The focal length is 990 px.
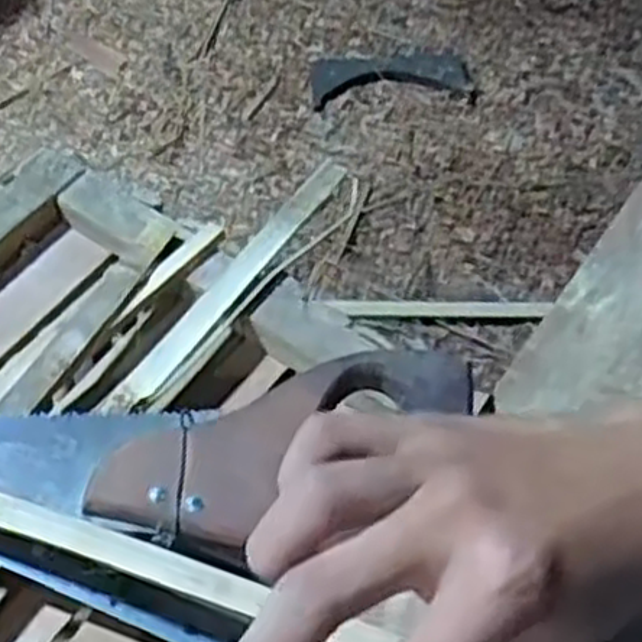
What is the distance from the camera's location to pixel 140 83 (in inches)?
48.97

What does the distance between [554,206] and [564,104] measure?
0.182m

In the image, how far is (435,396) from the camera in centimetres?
43.0

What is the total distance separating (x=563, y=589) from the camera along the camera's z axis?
27.0 centimetres

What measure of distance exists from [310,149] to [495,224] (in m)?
0.237

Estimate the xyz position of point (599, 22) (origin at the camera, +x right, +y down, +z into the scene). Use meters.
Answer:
(0.385, -0.420, 1.436)

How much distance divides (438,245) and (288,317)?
2.040 ft

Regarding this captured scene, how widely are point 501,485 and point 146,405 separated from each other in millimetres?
225

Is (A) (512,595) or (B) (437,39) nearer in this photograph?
(A) (512,595)

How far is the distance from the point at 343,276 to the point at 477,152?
262 millimetres

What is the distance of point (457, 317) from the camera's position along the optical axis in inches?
41.21

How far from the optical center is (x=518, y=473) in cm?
29.3

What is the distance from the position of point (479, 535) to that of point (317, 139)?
3.216 ft

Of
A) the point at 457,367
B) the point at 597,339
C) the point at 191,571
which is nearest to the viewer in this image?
the point at 191,571

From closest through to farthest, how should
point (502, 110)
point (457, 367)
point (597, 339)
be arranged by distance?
point (457, 367) < point (597, 339) < point (502, 110)

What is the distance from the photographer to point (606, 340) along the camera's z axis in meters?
0.479

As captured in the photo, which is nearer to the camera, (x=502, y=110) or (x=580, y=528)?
(x=580, y=528)

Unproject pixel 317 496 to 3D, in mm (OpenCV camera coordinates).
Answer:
(-2, 48, 272)

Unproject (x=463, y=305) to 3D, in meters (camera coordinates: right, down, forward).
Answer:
(0.145, -0.017, 1.051)

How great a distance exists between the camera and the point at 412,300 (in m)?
1.053

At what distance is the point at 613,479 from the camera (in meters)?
0.296

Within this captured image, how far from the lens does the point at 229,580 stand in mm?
384
